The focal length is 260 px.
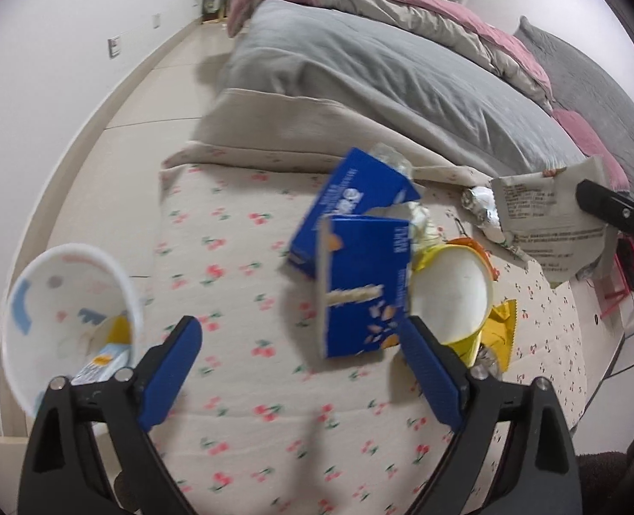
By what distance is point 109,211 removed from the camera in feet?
1.696

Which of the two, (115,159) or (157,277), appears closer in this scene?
(157,277)

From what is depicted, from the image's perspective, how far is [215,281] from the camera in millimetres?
188

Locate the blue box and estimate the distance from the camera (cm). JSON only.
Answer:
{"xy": [364, 288], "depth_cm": 16.2}

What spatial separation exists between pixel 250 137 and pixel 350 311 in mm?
169

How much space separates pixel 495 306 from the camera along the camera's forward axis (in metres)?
0.240

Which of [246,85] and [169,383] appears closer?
[169,383]

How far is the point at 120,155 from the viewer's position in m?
0.605

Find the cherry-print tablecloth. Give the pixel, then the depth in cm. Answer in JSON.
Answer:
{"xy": [234, 411], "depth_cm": 14.9}

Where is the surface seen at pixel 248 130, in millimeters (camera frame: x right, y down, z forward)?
(-59, -112, 206)

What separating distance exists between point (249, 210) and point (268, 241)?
0.118 ft

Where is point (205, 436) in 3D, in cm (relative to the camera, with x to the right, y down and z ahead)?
(-7.2, 12.2, 13.4)

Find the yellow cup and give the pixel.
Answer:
[450, 305]

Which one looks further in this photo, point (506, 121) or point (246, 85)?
point (506, 121)

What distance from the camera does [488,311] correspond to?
0.476ft

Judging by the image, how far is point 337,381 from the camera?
0.576 feet

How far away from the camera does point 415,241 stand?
8.62 inches

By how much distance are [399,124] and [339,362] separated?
0.229 metres

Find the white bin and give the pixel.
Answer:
(70,318)

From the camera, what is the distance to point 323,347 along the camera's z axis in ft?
0.555

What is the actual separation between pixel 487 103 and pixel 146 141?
915 mm
